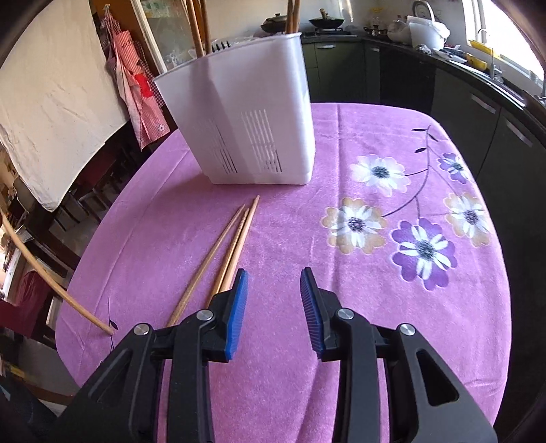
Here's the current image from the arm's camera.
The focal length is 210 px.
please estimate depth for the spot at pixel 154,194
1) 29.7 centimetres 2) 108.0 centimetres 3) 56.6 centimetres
1

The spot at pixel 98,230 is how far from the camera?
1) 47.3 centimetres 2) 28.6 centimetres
2

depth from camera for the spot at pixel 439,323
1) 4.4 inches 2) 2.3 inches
1

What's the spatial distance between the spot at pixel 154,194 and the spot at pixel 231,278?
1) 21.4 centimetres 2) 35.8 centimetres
1

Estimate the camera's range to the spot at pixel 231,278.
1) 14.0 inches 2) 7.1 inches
2

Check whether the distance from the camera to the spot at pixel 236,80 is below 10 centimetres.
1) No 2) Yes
1

